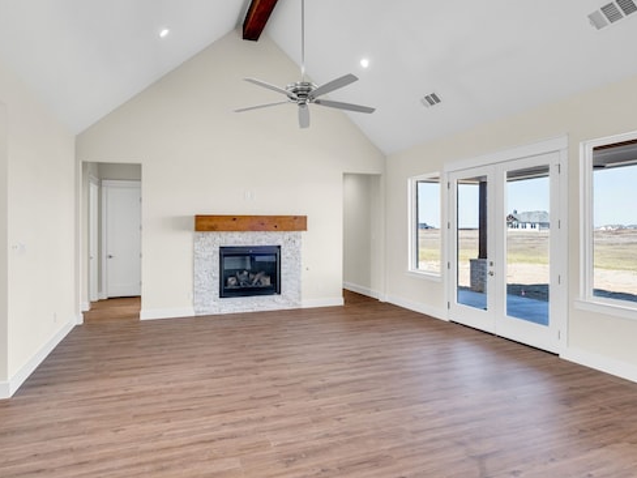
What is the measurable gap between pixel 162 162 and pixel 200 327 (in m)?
2.69

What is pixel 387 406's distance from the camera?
3.29 metres

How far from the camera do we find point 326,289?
291 inches

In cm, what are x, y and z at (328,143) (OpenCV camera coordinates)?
(16, -176, 732)

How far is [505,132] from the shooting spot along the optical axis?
542 centimetres

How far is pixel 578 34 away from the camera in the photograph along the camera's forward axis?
3954mm

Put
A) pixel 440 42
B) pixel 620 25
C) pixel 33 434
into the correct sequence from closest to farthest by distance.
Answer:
pixel 33 434 → pixel 620 25 → pixel 440 42

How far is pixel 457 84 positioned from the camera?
17.6 feet

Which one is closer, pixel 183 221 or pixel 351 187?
pixel 183 221

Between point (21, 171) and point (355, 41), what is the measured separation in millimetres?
4504

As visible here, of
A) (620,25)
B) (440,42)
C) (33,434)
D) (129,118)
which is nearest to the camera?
(33,434)

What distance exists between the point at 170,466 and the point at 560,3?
4886mm

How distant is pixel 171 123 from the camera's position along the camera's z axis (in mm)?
6257

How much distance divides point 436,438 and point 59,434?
2.62m

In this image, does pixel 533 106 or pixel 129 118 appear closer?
pixel 533 106

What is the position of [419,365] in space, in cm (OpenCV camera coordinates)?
(105, 133, 433)

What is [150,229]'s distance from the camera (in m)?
6.19

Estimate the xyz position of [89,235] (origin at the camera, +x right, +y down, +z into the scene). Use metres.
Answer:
(-4.22, -0.06, 7.01)

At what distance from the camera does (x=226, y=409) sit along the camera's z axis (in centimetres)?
315

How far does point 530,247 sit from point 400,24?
3.21 metres

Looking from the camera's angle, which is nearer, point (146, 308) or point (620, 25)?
point (620, 25)

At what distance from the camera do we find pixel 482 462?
254 centimetres

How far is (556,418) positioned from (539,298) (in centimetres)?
222
